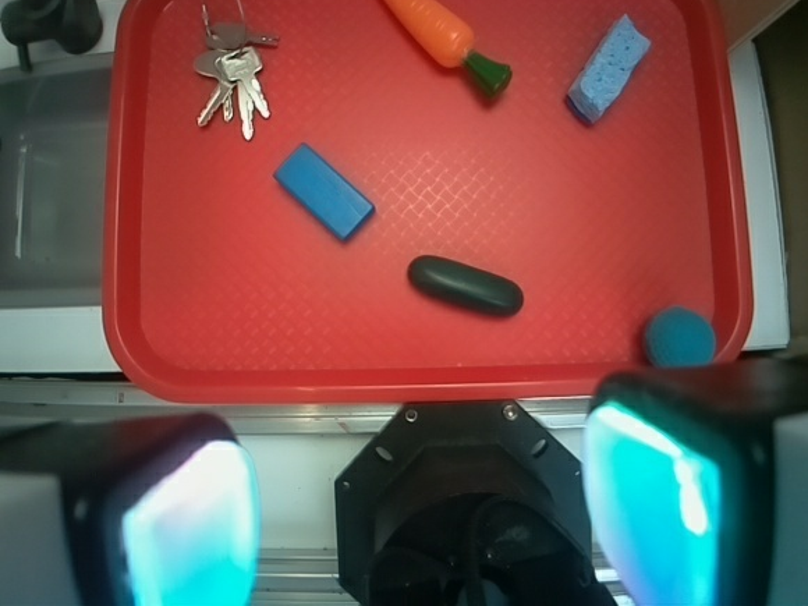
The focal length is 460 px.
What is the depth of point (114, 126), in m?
0.30
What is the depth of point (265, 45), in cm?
32.2
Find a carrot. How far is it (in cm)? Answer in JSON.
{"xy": [447, 38], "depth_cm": 30.5}
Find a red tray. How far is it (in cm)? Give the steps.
Pixel: (615, 219)
Opposite edges: (108, 180), (739, 161)
Span in the image = sqrt((739 - 108)^2 + (180 - 161)^2) = 631 px
Actual span: about 43.5 cm
Distance = focal length * actual span / span in the image = 460 * 43.5 / 631 = 31.7 cm
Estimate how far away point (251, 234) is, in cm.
31.4
